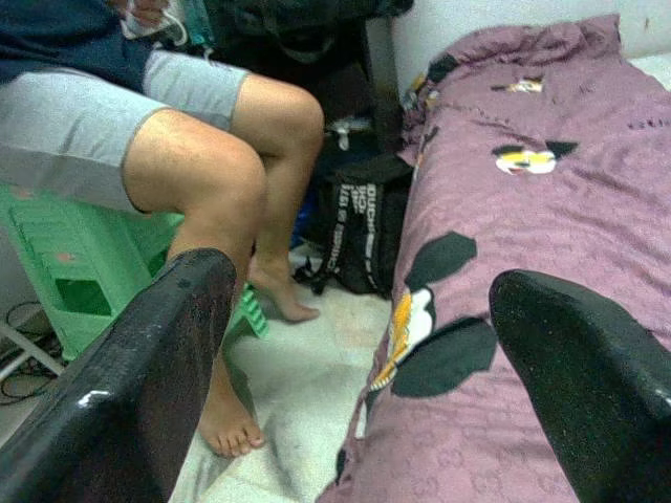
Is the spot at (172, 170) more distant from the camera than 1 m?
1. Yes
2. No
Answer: 2.
